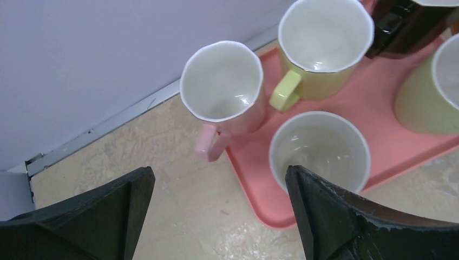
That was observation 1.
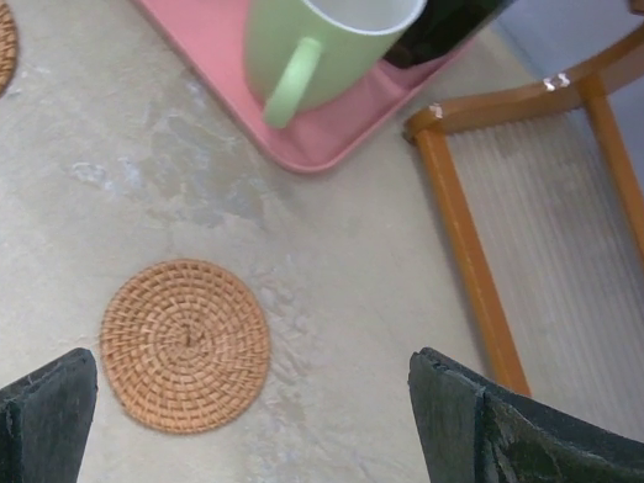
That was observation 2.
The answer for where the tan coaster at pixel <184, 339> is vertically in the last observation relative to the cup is down.
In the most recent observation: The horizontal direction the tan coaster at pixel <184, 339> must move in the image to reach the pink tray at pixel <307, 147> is right.
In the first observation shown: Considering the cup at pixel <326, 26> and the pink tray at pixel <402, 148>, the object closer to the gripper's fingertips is the cup.
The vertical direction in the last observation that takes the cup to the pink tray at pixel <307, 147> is down.
